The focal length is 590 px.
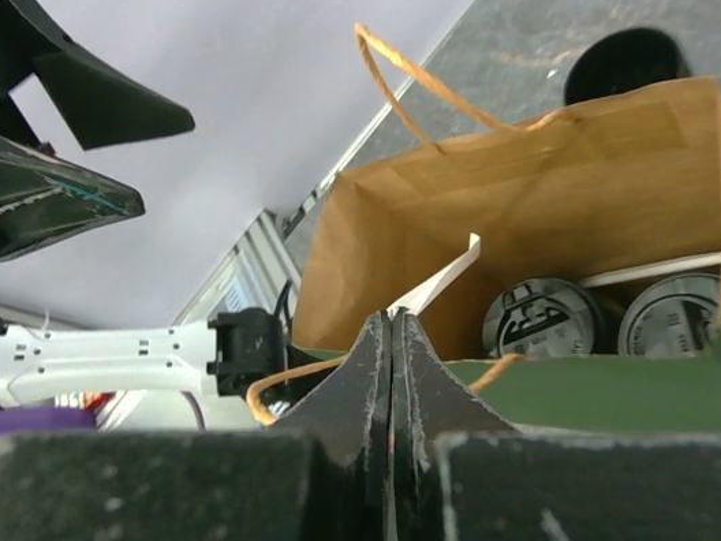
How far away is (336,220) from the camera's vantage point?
360 mm

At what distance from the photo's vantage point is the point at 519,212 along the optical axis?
0.358 metres

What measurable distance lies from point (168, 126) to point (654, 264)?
1.054ft

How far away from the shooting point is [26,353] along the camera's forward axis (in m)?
0.550

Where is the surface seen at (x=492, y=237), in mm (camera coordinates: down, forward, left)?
(-23, 395, -90)

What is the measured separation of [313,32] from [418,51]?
14.4cm

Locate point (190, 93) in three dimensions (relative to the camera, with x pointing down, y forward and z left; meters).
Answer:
(-0.224, 0.758, 0.214)

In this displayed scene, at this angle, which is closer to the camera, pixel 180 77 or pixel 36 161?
pixel 36 161

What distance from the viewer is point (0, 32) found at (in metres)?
0.332

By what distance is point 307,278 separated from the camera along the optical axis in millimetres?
351

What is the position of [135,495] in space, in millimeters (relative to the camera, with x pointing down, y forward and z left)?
(12, 33, 12)

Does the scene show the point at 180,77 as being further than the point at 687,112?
Yes

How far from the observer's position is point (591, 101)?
252mm

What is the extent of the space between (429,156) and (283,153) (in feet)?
1.882

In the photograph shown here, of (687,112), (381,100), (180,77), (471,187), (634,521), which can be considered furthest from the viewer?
(381,100)

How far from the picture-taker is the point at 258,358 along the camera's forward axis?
0.575 metres

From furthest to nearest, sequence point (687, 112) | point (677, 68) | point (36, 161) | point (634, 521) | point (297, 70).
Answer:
point (297, 70) > point (677, 68) > point (36, 161) > point (687, 112) > point (634, 521)

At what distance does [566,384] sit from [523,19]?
0.550 metres

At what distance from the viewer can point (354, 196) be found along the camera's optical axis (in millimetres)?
366

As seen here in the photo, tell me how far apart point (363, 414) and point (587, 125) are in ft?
0.749

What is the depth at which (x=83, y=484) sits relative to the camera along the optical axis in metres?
0.033

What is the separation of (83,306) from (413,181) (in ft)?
2.309

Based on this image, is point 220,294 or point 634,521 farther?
point 220,294
